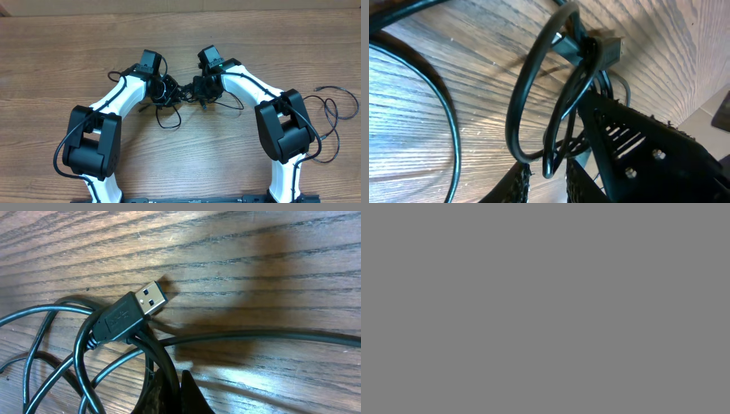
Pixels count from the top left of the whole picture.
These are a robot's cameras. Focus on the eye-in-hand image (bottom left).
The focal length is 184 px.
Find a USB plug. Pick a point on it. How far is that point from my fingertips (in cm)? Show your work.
Where the fingertips would meet: at (178, 378), depth ≈ 9.5 cm
USB plug: at (147, 298), depth ≈ 8.4 cm
Ahead = object depth - fingertip depth = 8.4 - 9.5 = -1.1 cm
Right of the fingertips ≈ -1.4 cm
Down from the fingertips ≈ -4.1 cm
Straight-line distance = sqrt(ahead^2 + right^2 + down^2) = sqrt((-1.1)^2 + (-1.4)^2 + (-4.1)^2) = 4.5 cm
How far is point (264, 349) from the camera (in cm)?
8.8
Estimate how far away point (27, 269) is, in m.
0.128
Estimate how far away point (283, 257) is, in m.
0.074
